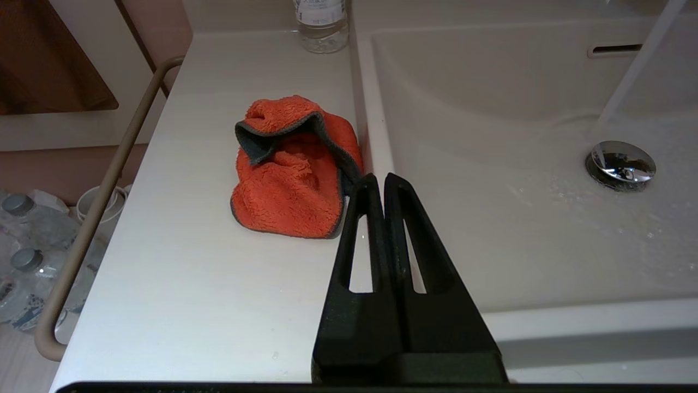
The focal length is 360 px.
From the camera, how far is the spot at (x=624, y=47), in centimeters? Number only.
40.2

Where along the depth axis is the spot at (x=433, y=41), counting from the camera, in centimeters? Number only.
39.5

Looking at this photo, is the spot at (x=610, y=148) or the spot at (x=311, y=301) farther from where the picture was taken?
spot at (x=610, y=148)

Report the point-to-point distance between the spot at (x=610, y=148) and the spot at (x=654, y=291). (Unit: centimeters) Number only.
18.3

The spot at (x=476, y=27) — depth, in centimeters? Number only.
38.7

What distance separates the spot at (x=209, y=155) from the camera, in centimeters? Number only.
34.9

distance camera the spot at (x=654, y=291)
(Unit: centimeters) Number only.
31.6

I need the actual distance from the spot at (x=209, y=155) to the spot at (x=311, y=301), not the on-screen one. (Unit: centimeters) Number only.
18.5

